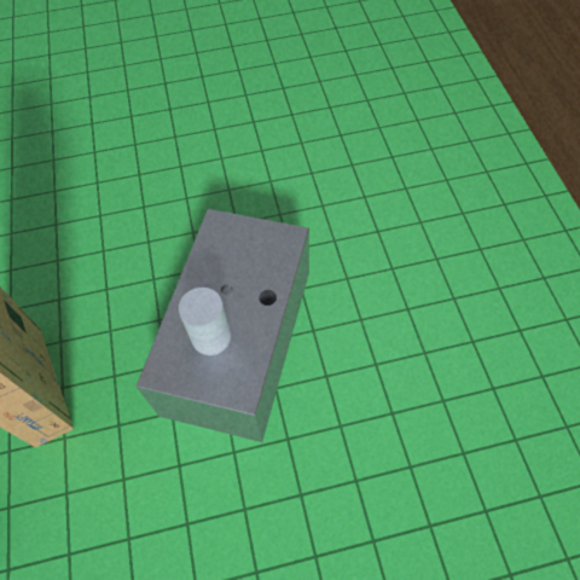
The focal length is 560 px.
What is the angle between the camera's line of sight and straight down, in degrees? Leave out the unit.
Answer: 29
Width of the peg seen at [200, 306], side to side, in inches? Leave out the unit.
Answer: 0.8
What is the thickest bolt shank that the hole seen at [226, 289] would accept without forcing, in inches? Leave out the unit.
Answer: 0.3
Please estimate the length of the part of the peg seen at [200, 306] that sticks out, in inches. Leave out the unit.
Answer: 1.4
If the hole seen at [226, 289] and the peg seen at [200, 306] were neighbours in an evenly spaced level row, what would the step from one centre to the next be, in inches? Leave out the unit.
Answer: 1.2
